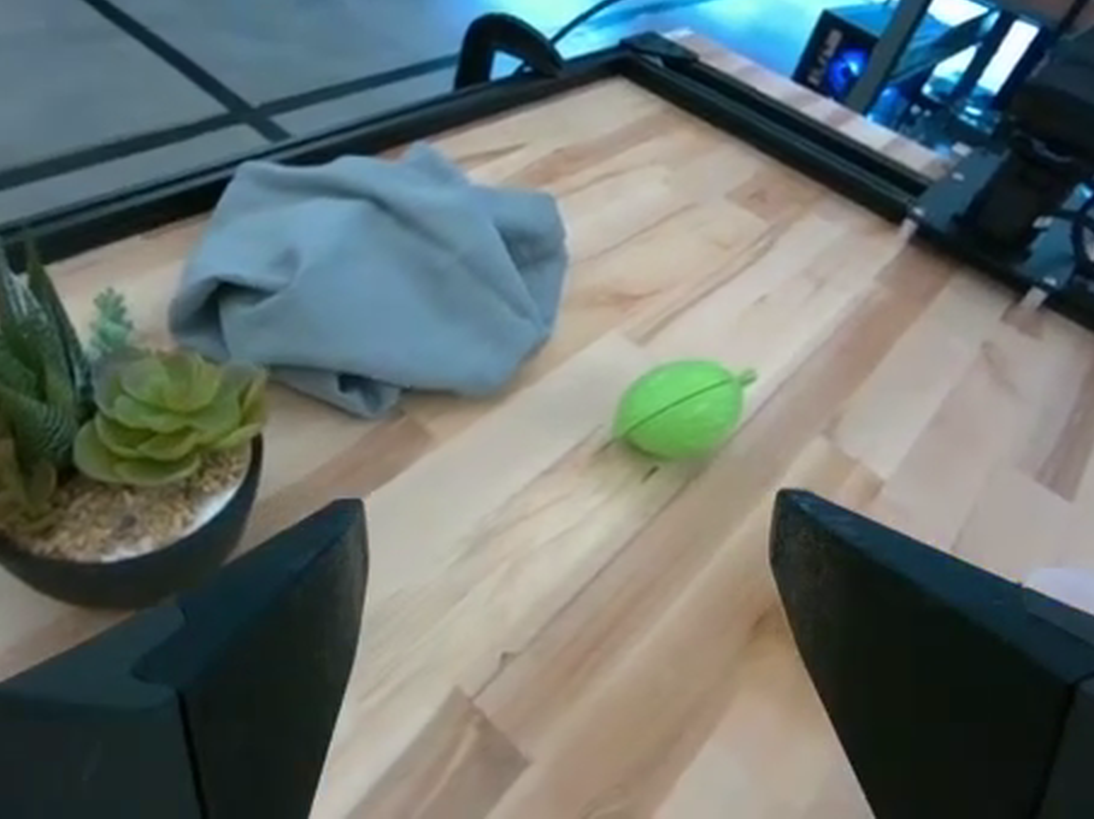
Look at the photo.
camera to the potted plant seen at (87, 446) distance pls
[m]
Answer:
0.264 m
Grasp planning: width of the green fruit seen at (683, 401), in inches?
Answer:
2.3 in
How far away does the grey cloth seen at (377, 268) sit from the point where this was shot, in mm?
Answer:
392 mm
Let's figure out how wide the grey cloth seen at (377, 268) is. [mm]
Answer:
204 mm
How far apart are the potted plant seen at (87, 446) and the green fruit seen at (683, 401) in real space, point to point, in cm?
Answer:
26.6 cm
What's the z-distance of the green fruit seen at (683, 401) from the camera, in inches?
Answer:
15.4 in
